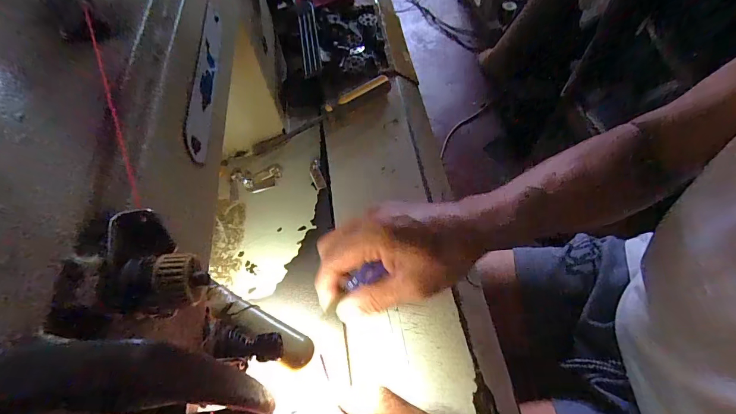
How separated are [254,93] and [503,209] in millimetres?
244

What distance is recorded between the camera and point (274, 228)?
34.4 cm

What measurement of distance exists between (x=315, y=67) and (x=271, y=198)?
16.6 cm

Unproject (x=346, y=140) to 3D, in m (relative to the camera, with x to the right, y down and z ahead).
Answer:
(-0.023, -0.070, 0.389)

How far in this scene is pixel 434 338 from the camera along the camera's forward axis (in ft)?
0.943

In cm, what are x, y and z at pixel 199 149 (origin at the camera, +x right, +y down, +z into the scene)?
(-7.4, -2.5, 16.0)

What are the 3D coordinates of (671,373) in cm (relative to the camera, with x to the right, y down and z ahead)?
(25.0, 13.7, 30.2)

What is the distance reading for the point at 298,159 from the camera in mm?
385

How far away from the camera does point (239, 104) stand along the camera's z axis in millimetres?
350

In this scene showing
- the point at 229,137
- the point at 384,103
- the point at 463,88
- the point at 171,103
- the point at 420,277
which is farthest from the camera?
the point at 463,88

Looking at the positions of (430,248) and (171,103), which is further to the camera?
(430,248)

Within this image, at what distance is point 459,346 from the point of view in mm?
285

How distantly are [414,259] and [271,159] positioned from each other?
209mm

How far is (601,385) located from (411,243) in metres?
0.328

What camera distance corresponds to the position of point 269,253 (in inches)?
12.94

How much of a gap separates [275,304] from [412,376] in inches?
4.83

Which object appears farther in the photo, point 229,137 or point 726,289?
point 229,137

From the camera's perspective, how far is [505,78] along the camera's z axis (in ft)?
4.415

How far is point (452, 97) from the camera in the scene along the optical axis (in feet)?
4.973

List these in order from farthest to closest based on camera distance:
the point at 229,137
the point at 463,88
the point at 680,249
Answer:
1. the point at 463,88
2. the point at 229,137
3. the point at 680,249

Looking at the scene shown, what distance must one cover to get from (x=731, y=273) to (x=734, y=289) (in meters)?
0.011

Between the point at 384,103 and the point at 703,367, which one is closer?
the point at 703,367

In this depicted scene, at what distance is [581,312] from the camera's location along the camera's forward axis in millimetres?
444
